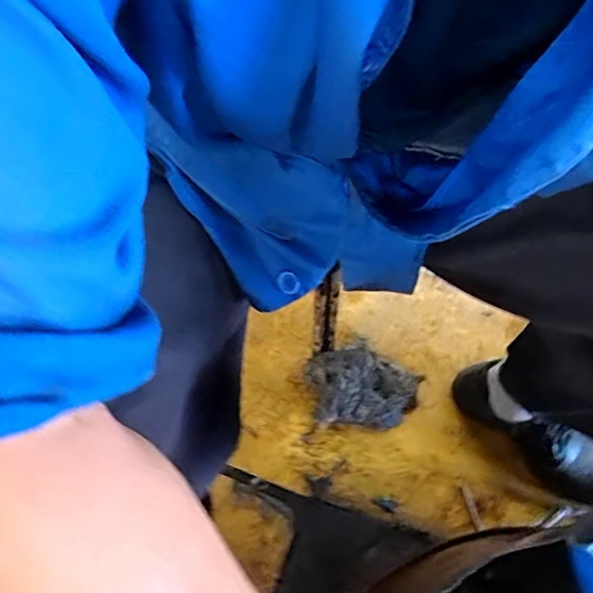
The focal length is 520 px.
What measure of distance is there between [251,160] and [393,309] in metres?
0.587

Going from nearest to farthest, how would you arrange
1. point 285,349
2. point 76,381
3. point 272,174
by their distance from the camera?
point 76,381, point 272,174, point 285,349

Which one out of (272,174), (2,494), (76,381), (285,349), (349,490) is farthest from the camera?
(285,349)

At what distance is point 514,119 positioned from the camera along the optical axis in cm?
27.2

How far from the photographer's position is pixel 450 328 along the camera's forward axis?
91.1cm

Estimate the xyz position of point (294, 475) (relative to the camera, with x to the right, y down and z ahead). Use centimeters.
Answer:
(-0.2, 26.9, 78.7)

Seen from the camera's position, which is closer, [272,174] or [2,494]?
[2,494]

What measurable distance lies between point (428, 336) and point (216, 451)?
599mm

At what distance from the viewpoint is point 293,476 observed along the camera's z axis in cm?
78.7

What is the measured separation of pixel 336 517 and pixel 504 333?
16.94 inches

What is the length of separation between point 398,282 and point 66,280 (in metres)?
0.402

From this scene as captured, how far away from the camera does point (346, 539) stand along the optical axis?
711 mm

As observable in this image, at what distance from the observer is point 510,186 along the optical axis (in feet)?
0.845

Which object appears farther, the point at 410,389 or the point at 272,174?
the point at 410,389

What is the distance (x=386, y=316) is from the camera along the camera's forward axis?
0.910 meters

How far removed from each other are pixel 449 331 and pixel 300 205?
1.909ft

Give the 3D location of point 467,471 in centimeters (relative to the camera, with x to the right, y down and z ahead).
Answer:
(26.1, 26.7, 80.2)

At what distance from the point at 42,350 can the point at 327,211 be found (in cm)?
28.1

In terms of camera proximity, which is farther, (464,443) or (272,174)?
(464,443)

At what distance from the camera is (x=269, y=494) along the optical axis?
77.5cm

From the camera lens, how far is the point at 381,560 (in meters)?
0.576

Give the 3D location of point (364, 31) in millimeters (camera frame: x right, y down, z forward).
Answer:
(30, -116, 230)

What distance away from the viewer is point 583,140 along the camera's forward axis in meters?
0.227
